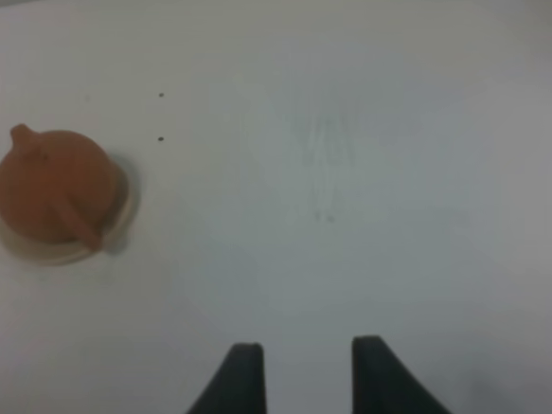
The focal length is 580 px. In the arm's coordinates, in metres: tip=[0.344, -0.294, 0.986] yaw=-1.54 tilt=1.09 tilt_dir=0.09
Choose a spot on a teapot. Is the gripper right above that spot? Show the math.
Teapot: pixel (50, 187)
Going straight down, the gripper lands: below the image
Offset right in the image ≈ -0.189 m
Offset up in the image ≈ 0.250 m
Image right, in the arm's axes = (cos(yaw), sin(yaw)) = (cos(-1.54), sin(-1.54)) = (0.031, -1.000)
Image up, in the arm's axes = (-sin(yaw), cos(yaw)) = (1.000, 0.031)
Move = offset right * image right + offset up * image up = -0.189 * (0.031, -1.000) + 0.250 * (1.000, 0.031) = (0.244, 0.197) m
Goal = tip + move = (0.344, -0.294) + (0.244, 0.197) = (0.588, -0.097) m
Length of the move = sqrt(0.244^2 + 0.197^2) = 0.314 m
Lined up (within 0.02 m)? 0.314 >= 0.02, so no
